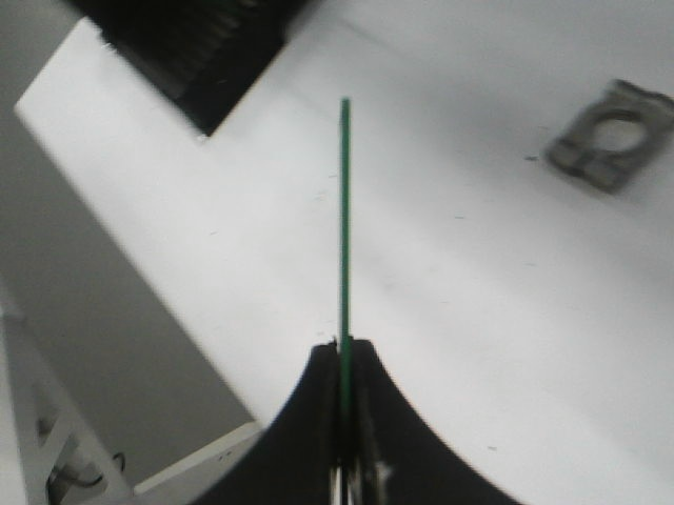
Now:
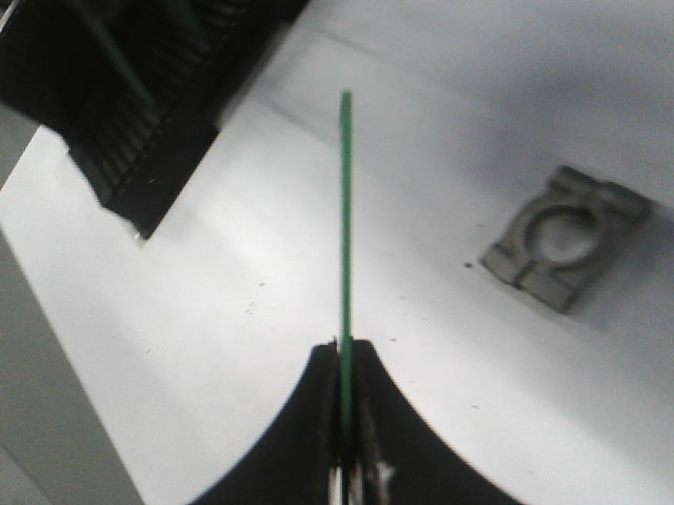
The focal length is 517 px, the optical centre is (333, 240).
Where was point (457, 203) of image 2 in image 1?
[522, 109]
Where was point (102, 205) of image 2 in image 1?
[176, 98]
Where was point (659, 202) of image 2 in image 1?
out of view
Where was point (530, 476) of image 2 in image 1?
[576, 312]
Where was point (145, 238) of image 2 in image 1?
[208, 134]
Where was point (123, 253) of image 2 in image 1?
[183, 148]
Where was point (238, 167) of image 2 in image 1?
[306, 75]
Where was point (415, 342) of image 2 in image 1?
[480, 218]
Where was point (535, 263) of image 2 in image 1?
[593, 152]
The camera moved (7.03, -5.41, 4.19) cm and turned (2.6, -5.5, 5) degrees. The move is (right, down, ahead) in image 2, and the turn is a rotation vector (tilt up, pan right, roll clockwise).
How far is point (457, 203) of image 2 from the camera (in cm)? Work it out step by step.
Match in image 1: (522, 109)
Lens distortion: small
Corrected for the turn = (522, 109) rotated by (-2.6, 5.5, -5) degrees = (566, 110)
Disparity in x = 566 - 457 = 109 px
Pixels from centre = 566 - 333 = 233 px
Depth = (focal length * move right - pixels from centre * move ahead) / disparity = (517 * 7.03 - 233 * 4.19) / 109 = (3634.51 - 976.27) / 109 = 2658.24 / 109 = 24.4 cm
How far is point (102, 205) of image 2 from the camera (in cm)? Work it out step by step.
Match in image 1: (176, 98)
Lens distortion: small
Corrected for the turn = (176, 98) rotated by (-2.6, 5.5, -5) degrees = (220, 138)
Disparity in x = 220 - 102 = 118 px
Pixels from centre = 220 - 333 = -113 px
Depth = (focal length * move right - pixels from centre * move ahead) / disparity = (517 * 7.03 - (-113) * 4.19) / 118 = (3634.51 - (-473.47)) / 118 = 4107.98 / 118 = 34.8 cm
